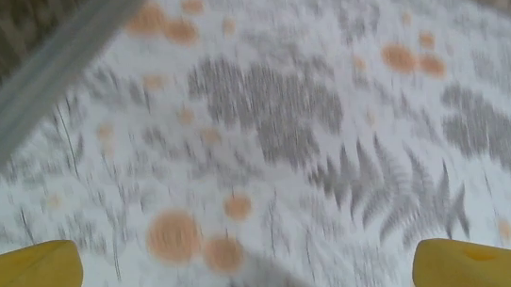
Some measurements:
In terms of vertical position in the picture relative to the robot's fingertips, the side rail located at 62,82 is further up.
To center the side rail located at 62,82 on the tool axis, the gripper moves 17 cm left and 4 cm down.
